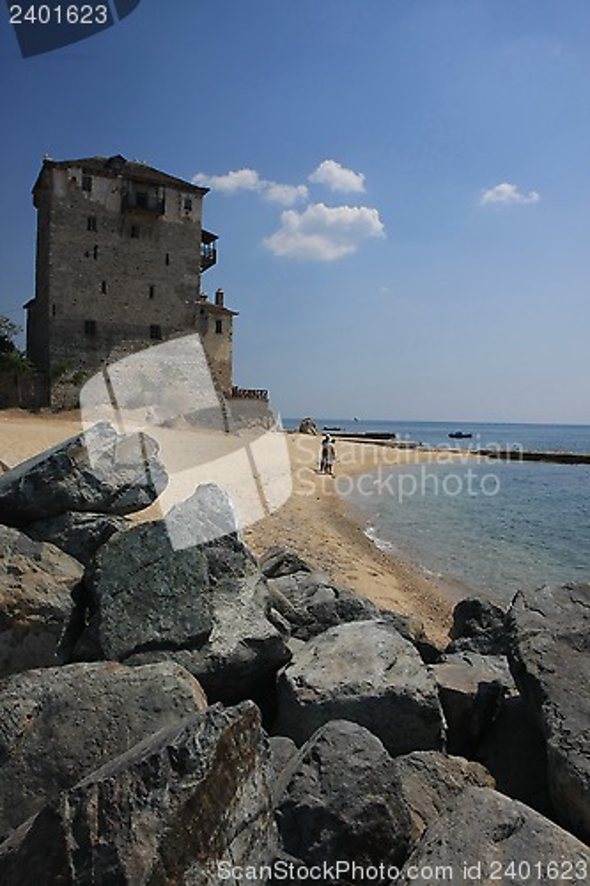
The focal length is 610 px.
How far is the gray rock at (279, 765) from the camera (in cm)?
365.9
